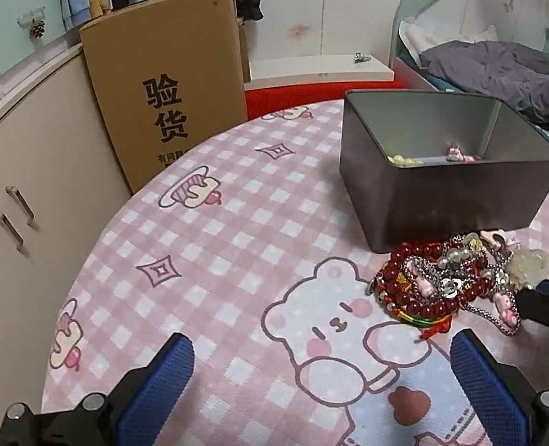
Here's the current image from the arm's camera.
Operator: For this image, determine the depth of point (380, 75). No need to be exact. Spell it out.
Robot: one hundred twenty-four centimetres
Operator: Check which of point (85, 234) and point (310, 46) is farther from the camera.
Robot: point (310, 46)
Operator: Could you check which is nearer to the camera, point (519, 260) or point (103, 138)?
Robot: point (519, 260)
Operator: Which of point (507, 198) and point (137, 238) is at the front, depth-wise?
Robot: point (507, 198)
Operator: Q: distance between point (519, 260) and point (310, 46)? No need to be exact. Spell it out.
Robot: one hundred fifty-four centimetres
